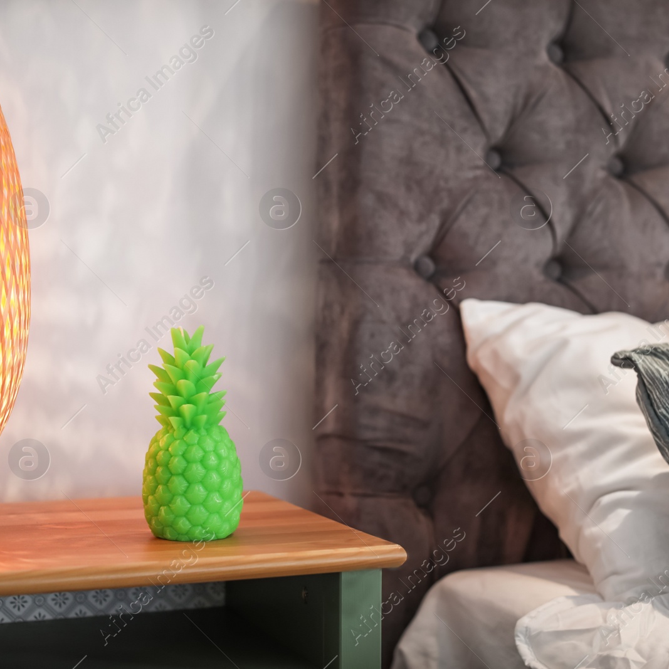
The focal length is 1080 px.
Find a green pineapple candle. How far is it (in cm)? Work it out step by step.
Position in the image: (190, 449)
Endpoints: (182, 329), (194, 540)
Apparent size = √((194 − 182)² + (540 − 329)²) = 211 px
Physical size ≈ 16.8 cm
Distance from the camera = focal length × physical size ÷ apparent size = 1080 × 16.8 ÷ 211 = 86.0 cm
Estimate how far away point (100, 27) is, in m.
1.068
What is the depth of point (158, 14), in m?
1.089
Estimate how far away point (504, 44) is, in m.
1.128
